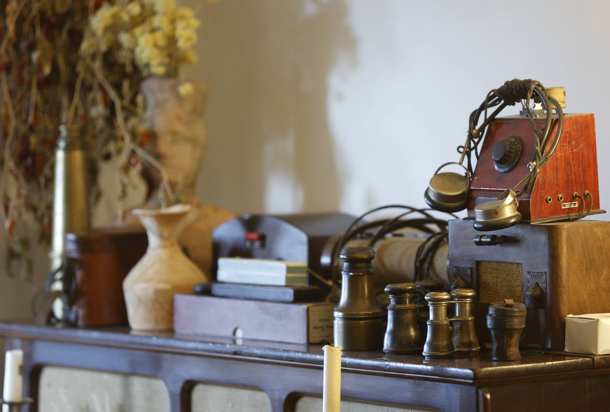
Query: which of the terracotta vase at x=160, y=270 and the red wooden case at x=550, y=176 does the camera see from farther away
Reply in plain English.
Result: The farther one is the terracotta vase.
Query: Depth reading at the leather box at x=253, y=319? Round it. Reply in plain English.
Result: It's about 6 ft away.
